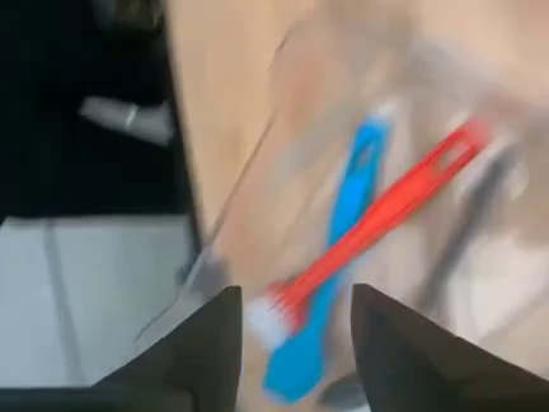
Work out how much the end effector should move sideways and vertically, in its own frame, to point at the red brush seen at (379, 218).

66 mm right, 30 mm down

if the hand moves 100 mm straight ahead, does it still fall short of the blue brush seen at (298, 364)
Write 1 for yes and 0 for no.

1

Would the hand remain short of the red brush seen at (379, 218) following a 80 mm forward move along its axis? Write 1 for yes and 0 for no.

1

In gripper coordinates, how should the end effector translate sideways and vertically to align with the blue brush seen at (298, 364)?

17 mm right, 147 mm down

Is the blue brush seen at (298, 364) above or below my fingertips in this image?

below

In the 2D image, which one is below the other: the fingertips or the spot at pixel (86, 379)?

the spot at pixel (86, 379)

